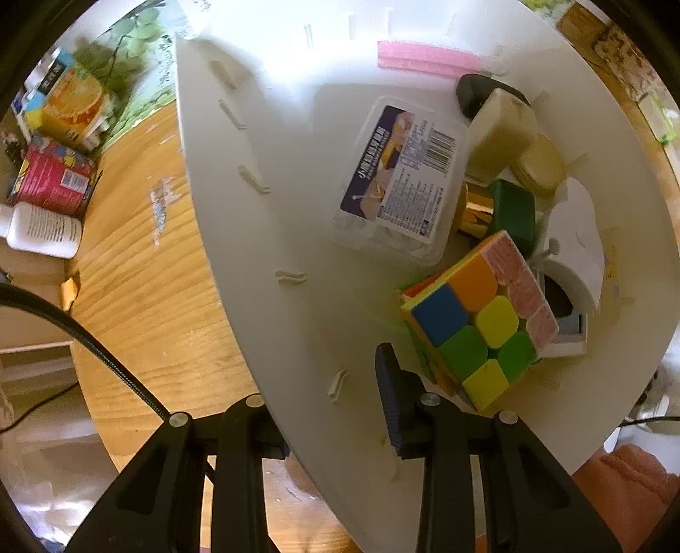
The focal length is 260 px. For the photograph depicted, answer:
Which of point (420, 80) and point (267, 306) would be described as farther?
point (420, 80)

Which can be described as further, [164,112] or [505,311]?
[164,112]

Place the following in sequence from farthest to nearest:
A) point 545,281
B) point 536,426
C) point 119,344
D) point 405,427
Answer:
point 119,344
point 536,426
point 545,281
point 405,427

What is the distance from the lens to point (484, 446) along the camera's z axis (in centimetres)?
6.2

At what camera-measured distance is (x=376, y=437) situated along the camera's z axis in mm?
138

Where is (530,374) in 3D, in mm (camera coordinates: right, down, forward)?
(129, 61, 135)

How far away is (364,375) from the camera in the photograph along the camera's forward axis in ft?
0.464

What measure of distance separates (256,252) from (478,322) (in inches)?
3.50

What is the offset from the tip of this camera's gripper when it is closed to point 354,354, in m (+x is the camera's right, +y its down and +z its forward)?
(0.008, 0.005, 0.012)

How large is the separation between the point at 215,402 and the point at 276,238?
0.377 ft

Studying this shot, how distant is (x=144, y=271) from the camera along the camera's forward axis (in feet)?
0.508

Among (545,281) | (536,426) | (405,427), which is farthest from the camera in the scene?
(536,426)

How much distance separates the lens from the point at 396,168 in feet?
0.371

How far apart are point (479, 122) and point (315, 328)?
0.484 feet

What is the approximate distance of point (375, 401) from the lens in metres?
0.140

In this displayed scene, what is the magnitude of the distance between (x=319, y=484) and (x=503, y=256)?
103 millimetres

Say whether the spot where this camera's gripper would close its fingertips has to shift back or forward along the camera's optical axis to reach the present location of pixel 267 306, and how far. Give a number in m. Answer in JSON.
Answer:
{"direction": "back", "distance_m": 0.044}

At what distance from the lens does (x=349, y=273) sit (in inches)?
5.71

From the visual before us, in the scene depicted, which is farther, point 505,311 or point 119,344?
point 119,344

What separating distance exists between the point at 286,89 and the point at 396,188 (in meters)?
0.130

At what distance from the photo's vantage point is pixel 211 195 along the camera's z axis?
0.240ft

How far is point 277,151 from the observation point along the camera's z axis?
0.151 metres

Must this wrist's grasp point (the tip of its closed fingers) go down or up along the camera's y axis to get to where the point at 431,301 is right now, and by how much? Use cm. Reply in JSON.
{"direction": "up", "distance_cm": 2.8}

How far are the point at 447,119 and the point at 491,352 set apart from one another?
4.77 inches

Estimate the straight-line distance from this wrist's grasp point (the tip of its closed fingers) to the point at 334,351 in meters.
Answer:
0.013

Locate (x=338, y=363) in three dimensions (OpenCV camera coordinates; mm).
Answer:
(-2, 44, 142)

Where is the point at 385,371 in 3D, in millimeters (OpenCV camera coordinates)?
(18, 34, 97)
